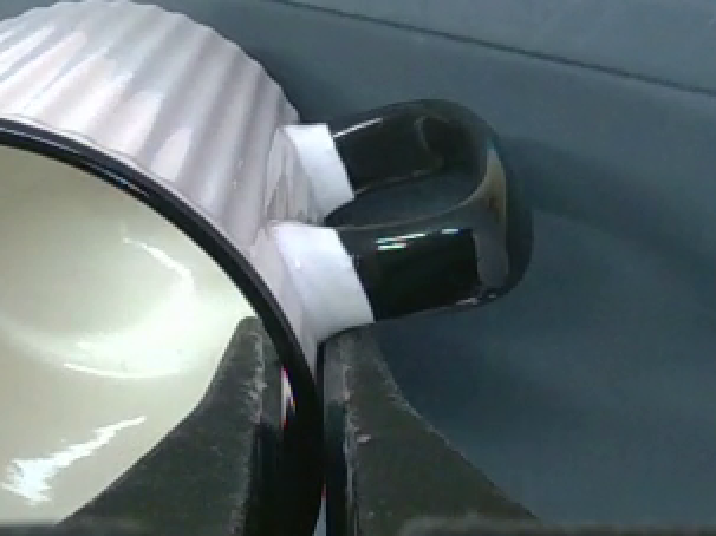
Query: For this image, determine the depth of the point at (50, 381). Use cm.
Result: Around 17.6 cm.
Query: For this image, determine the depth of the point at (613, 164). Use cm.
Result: Around 18.2 cm.
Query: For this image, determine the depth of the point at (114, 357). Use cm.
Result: Around 17.9 cm.
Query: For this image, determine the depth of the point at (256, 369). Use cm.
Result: Around 12.0 cm.
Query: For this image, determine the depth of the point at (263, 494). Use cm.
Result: Around 8.5 cm.
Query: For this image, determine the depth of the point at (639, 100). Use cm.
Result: Around 17.8 cm.
